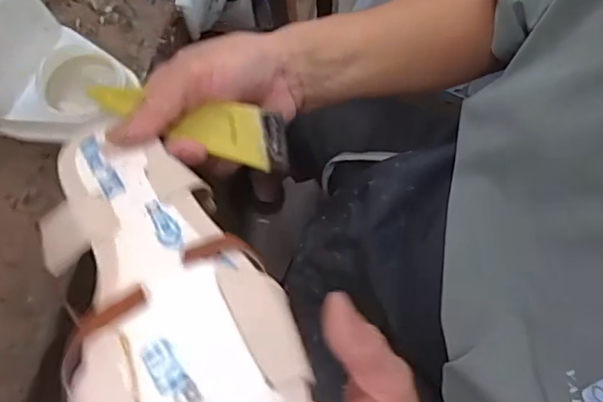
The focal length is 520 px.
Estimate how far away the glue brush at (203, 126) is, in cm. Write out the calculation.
Edge pixels: (89, 93), (287, 147)
Real size across the view ≈ 12.4 cm
Size in the image = √((287 − 89)² + (147 − 93)²) = 205 px
Distance = focal length × real size / size in the image = 520 × 12.4 / 205 = 31.5 cm
